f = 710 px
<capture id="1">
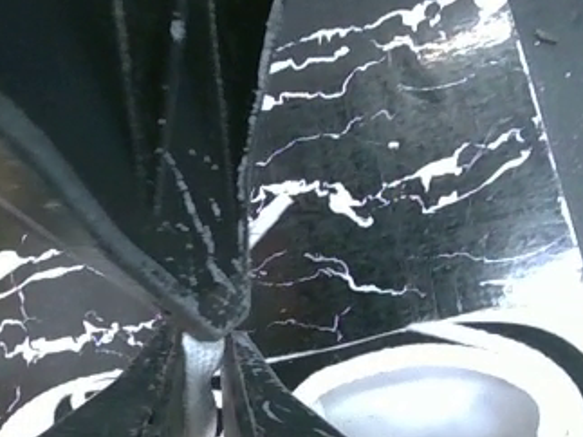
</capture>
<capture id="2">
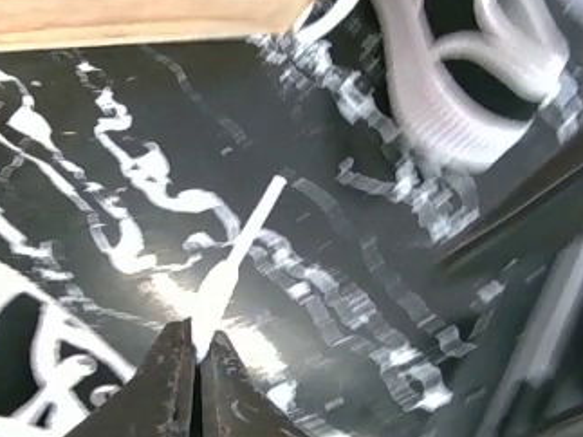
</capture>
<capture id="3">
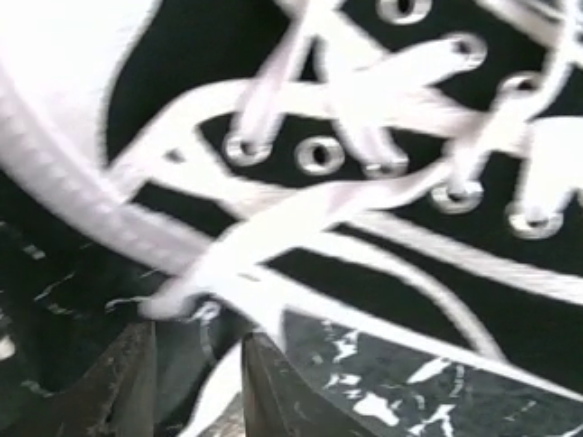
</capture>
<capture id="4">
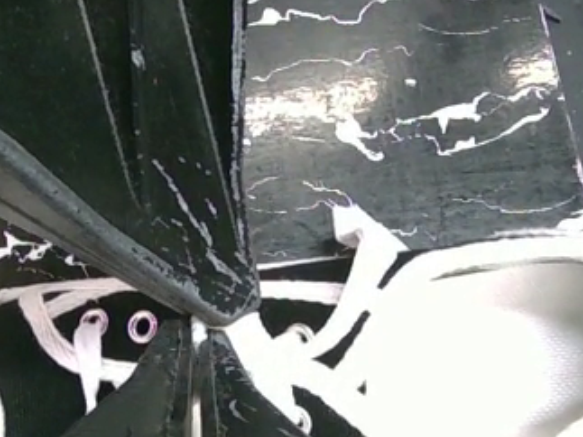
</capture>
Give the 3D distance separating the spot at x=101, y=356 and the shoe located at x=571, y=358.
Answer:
133 millimeters or so.
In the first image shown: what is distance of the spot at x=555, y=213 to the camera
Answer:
Roughly 263 millimeters.
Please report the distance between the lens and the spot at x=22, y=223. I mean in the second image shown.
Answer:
It's 302 millimeters away.
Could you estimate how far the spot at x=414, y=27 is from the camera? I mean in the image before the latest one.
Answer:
That's 147 millimeters.
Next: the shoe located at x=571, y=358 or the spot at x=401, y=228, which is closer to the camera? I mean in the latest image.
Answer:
The nearer one is the shoe located at x=571, y=358.
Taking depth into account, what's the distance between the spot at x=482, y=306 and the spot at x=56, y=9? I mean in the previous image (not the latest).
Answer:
~109 millimeters
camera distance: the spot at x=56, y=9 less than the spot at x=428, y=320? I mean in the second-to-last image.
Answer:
yes
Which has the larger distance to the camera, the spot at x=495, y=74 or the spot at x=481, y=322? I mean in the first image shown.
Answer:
The spot at x=495, y=74 lies farther out.
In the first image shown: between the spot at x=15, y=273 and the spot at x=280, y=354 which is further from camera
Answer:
Probably the spot at x=15, y=273.
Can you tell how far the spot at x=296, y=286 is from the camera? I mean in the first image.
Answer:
The camera is 290 millimeters from the spot at x=296, y=286.
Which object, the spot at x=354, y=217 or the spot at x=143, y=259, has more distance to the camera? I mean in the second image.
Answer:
The spot at x=354, y=217 is the farther one.
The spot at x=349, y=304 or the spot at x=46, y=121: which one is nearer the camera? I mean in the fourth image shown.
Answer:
It looks like the spot at x=46, y=121 is nearer.
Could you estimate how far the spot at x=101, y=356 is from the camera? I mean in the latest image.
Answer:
185 millimeters from the camera.
